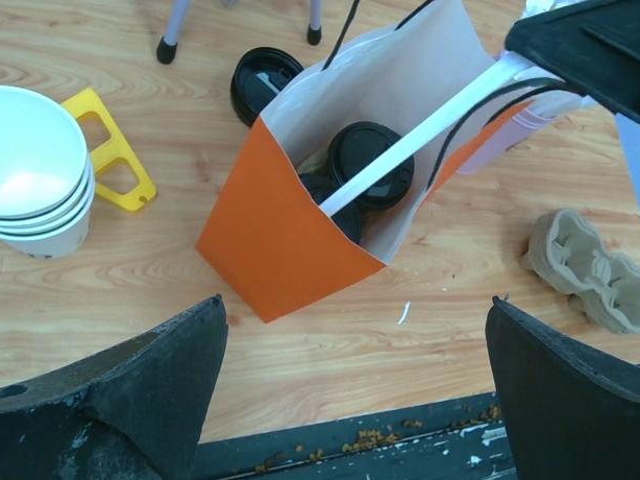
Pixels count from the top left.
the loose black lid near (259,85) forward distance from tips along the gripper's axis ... 16 in
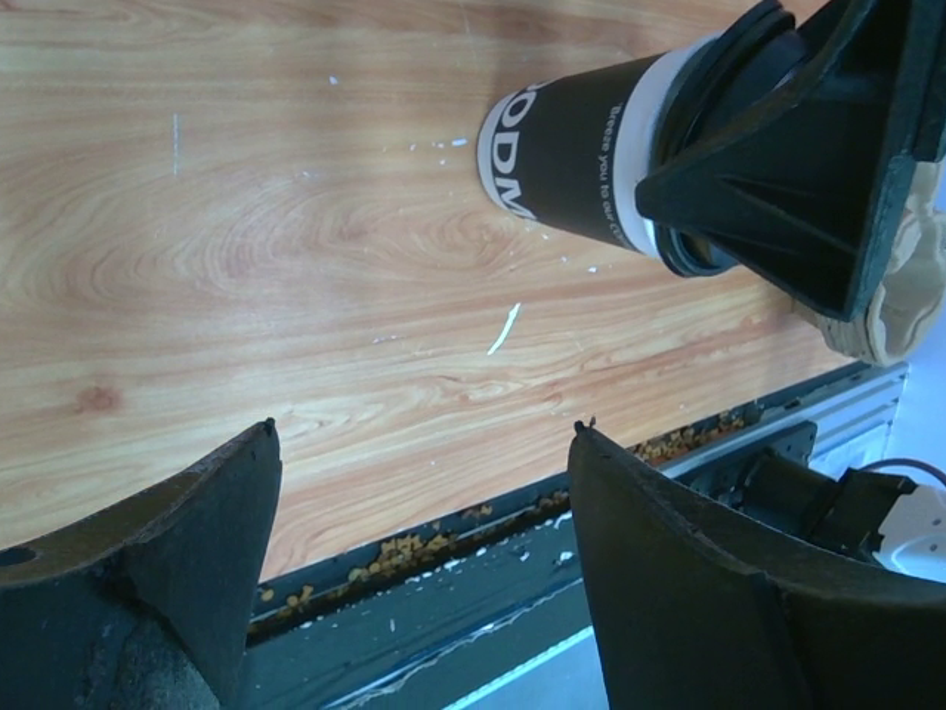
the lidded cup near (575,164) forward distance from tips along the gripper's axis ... 5 in
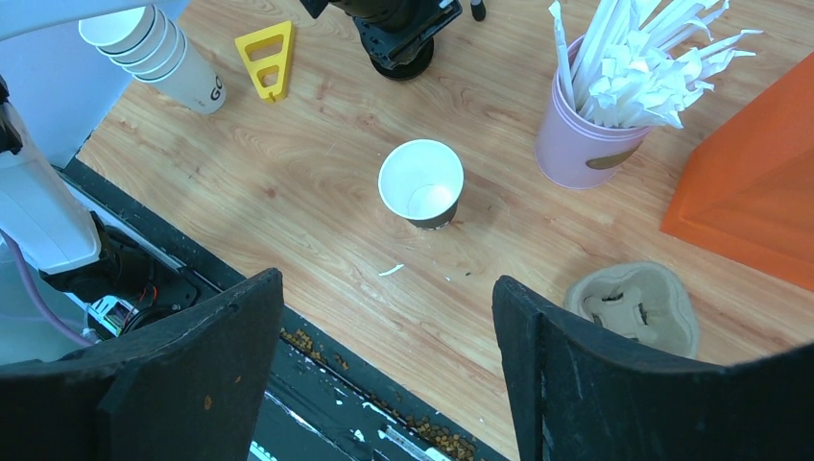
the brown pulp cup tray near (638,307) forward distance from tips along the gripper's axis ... 5 in
